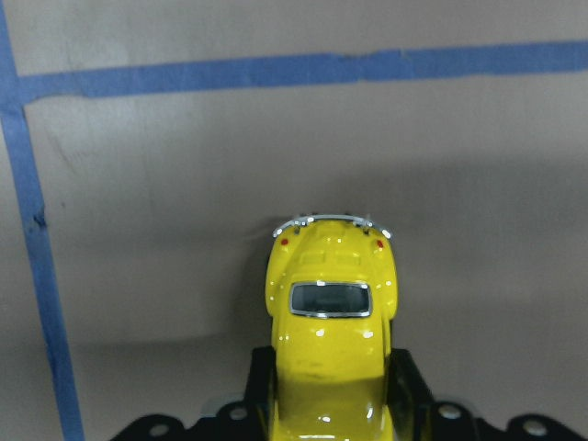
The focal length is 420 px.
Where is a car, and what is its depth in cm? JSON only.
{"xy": [332, 322], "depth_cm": 13.1}
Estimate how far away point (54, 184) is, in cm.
16.8
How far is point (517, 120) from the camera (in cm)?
15.1
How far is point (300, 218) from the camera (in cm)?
15.8
